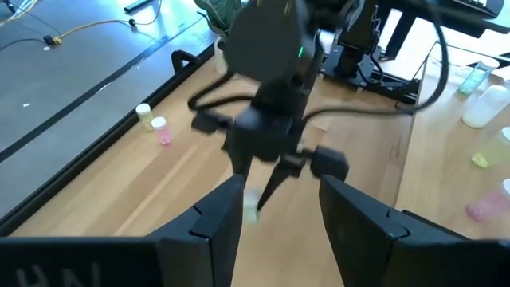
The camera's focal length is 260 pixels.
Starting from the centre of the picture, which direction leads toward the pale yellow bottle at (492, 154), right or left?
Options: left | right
right

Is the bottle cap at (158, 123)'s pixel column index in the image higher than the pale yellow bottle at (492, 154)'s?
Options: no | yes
no

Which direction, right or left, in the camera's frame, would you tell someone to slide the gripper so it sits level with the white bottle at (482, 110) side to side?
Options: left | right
right

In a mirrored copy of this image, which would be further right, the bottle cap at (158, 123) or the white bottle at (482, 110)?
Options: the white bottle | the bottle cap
the bottle cap

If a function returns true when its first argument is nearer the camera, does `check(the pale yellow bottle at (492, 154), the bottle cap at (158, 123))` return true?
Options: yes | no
yes

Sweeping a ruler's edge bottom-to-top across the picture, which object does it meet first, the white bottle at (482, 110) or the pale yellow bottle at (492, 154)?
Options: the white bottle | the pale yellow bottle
the pale yellow bottle

